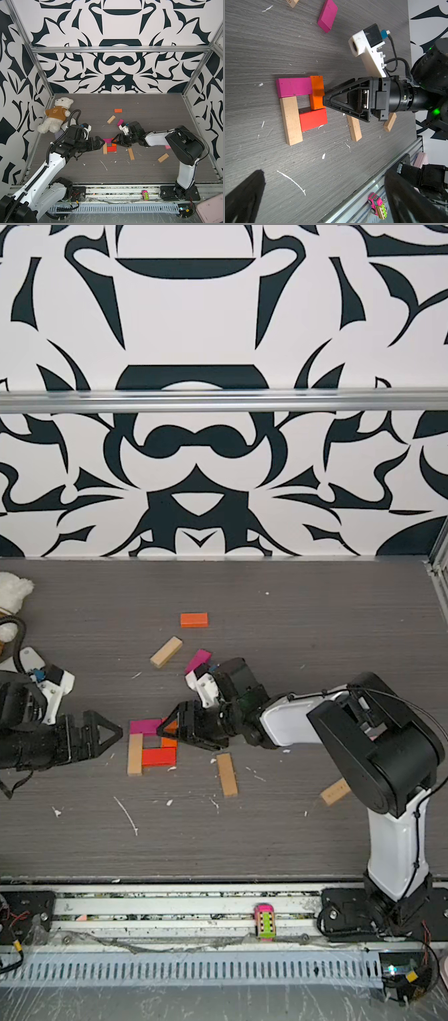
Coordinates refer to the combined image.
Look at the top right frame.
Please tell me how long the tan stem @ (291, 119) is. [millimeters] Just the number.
74

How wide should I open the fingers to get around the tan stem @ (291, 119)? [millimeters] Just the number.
27

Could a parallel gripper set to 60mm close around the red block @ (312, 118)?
yes

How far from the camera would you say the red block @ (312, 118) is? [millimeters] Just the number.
232

